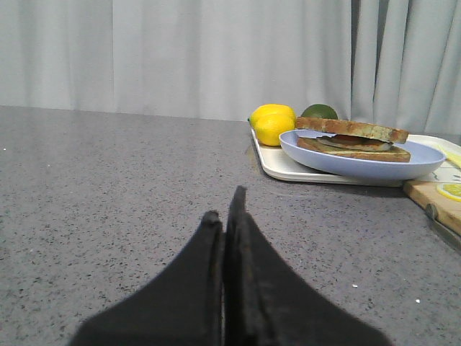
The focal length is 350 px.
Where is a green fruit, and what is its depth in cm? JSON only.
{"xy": [320, 111], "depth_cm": 63.6}
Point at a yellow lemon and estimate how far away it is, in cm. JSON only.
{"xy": [272, 125], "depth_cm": 57.8}
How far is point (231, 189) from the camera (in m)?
0.425
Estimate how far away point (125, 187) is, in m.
0.408
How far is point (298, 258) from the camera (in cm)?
29.7
